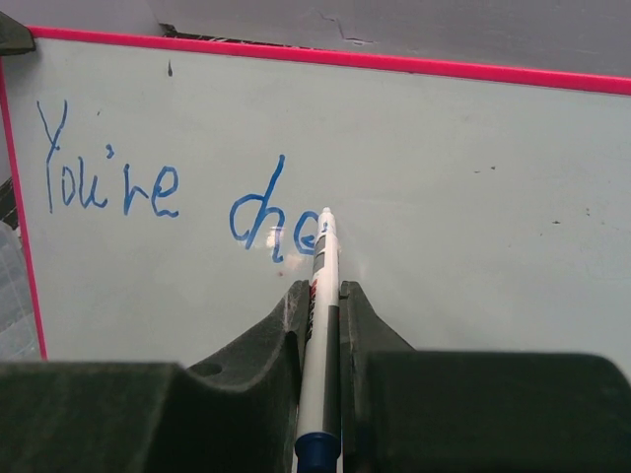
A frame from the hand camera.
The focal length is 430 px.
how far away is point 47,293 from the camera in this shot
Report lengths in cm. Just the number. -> 33.1
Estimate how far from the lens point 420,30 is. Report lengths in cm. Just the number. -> 59.8
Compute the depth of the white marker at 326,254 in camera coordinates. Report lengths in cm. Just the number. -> 16.4
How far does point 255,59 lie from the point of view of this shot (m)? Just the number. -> 0.209
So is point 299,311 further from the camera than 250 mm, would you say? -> No.
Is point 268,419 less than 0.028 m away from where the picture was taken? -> No.
